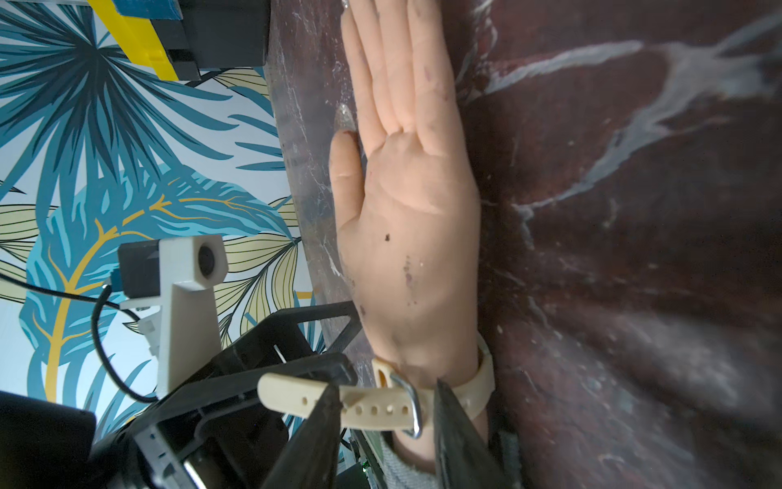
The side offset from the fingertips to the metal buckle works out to 1 centimetre right.
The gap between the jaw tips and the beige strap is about 1 centimetre.
